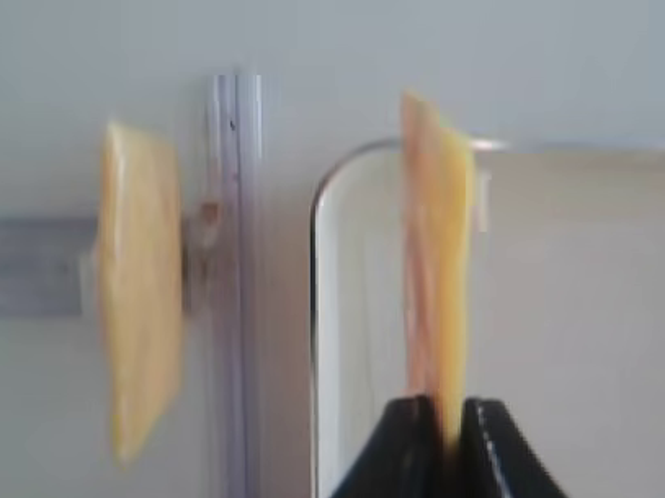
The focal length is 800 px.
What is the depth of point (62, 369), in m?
0.28
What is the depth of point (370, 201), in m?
0.29
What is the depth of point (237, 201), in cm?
28.4
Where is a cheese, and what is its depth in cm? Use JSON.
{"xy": [139, 214], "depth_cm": 19.9}
